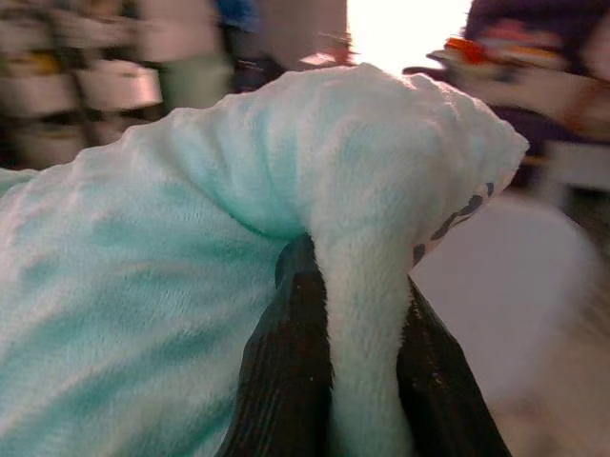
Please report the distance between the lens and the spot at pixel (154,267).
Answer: 97 mm
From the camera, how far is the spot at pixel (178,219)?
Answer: 102 mm
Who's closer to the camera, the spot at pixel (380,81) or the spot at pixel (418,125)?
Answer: The spot at pixel (418,125)
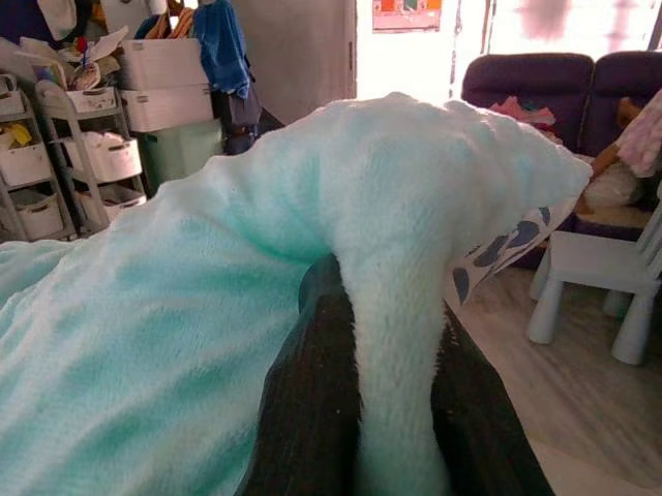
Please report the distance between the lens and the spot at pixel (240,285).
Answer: 104 mm
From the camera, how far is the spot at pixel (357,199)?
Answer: 78 mm
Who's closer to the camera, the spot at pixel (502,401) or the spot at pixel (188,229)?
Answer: The spot at pixel (502,401)
